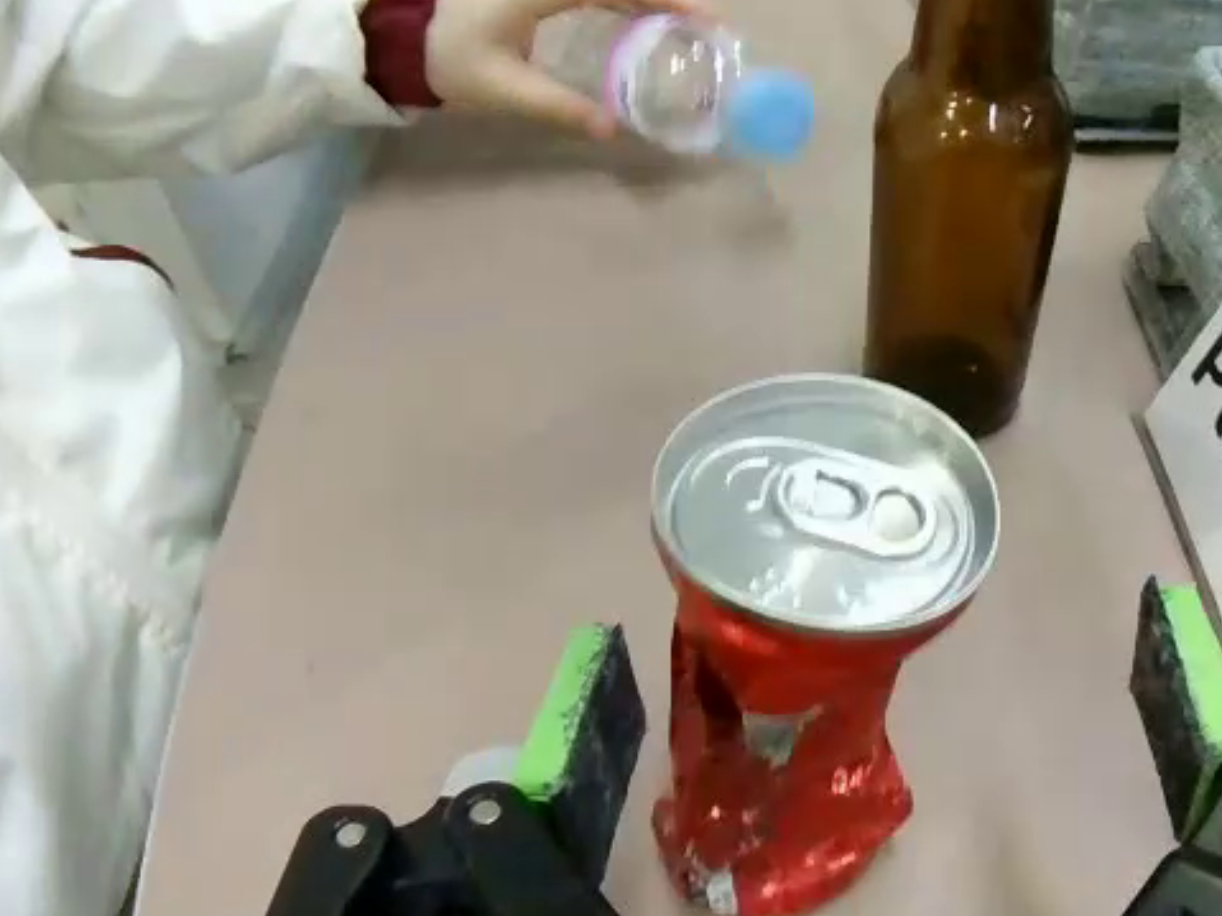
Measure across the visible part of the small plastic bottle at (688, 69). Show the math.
True span: about 5.5 cm
Opposite edges: (646, 139), (716, 26)
Apparent span = sqrt((716 - 646)^2 + (139 - 26)^2) = 133 px
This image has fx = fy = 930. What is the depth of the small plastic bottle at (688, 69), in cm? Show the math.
Distance = focal length * true span / apparent span = 930 * 5.5 / 133 = 38.5 cm
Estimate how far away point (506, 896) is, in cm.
8.1
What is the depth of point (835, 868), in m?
0.18
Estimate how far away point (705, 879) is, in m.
0.18
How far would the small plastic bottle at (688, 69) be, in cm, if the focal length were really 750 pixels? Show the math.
Distance = focal length * true span / apparent span = 750 * 5.5 / 133 = 31.0 cm
